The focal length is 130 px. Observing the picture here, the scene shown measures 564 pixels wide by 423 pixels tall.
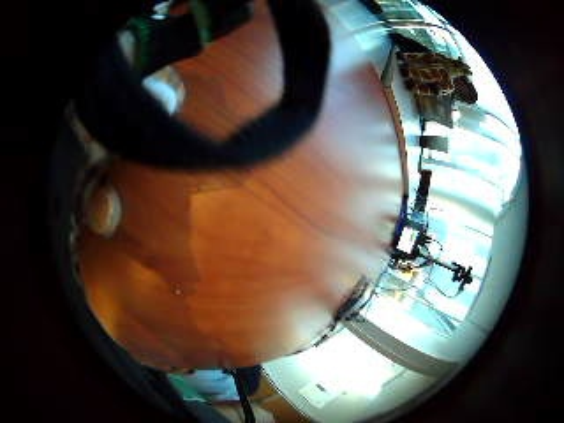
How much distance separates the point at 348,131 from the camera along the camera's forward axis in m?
0.103

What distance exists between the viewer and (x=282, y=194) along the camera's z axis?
8.5 cm

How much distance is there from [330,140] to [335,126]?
14 millimetres

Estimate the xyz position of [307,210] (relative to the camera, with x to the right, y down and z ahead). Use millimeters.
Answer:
(16, 5, 102)

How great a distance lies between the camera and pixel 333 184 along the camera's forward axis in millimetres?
111

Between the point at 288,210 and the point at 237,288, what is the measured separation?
0.067m

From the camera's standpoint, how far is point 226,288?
3.01 inches

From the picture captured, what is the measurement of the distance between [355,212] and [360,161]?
6.1cm

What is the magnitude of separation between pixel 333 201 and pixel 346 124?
7.1 cm

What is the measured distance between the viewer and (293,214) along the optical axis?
9.5 cm

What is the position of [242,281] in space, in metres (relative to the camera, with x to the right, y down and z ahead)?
(-0.031, 0.055, 0.083)

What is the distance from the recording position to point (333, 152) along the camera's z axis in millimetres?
100

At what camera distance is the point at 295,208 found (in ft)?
0.309

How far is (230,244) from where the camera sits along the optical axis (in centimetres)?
7.1

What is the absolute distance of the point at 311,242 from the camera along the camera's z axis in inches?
4.58

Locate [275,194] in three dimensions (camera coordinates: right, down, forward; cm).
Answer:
(-0.6, -0.6, 8.2)
